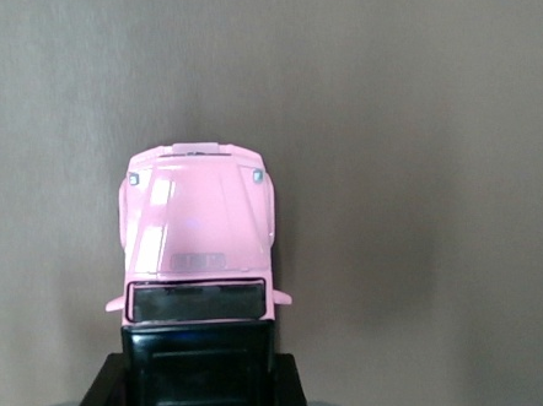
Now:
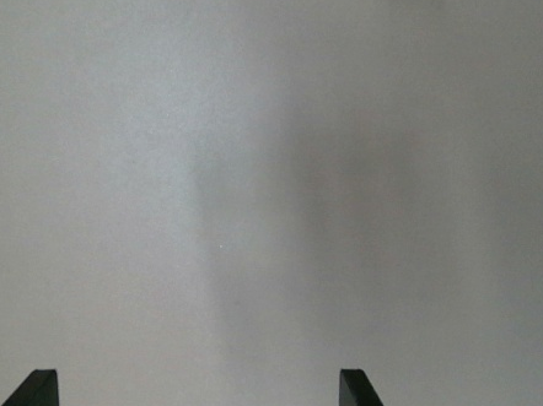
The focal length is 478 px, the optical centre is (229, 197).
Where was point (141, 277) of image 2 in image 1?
out of view
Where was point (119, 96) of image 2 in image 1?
out of view
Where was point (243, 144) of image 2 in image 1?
out of view
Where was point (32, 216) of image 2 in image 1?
out of view
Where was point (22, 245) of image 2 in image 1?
out of view
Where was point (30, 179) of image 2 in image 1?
out of view
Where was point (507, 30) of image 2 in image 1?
out of view
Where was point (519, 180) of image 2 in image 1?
out of view
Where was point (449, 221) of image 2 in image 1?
out of view
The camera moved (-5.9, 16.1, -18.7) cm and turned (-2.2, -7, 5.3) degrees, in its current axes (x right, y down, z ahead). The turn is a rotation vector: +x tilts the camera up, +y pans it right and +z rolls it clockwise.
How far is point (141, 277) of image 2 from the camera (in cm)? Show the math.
Match in image 1: out of view, so can't triangulate
Estimated depth ≈ 39.0 cm
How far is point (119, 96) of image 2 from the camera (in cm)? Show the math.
Match in image 1: out of view, so can't triangulate
Estimated depth ≈ 37.5 cm
